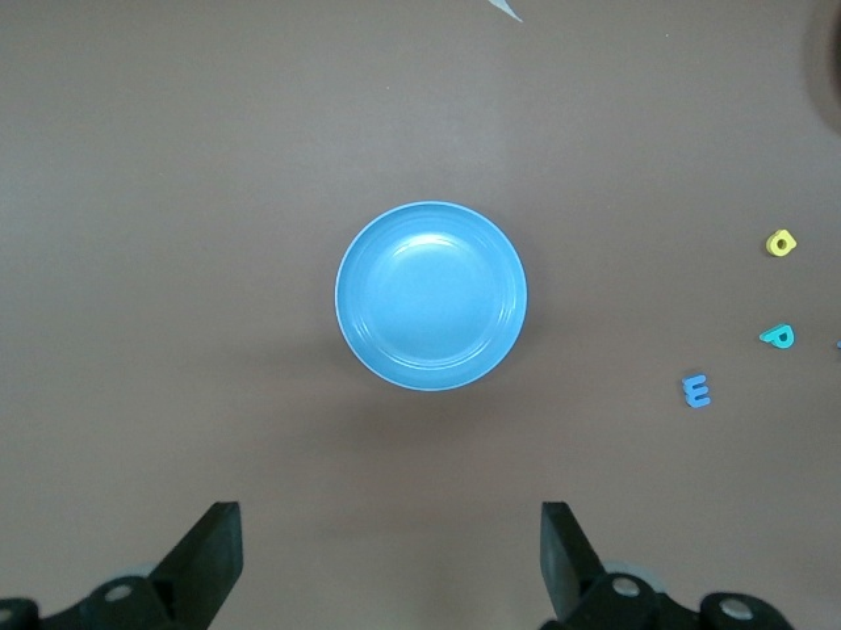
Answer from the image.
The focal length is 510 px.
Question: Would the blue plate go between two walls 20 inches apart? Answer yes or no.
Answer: Yes

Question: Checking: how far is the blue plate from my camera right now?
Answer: 21.4 inches

